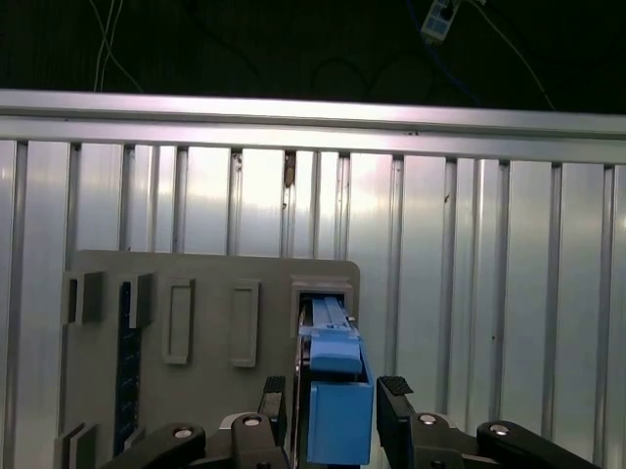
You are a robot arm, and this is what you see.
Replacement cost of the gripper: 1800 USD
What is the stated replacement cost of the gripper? 1800 USD
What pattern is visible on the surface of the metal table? The surface has a pattern of parallel grooves.
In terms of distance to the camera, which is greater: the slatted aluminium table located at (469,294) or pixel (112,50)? The more distant is pixel (112,50).
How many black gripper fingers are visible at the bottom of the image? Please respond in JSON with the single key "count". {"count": 2}
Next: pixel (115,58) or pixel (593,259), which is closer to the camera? The nearer one is pixel (593,259).
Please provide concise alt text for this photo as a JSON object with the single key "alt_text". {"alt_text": "A robot gripper positioned around a bright blue object beside a grey board on a metal table."}
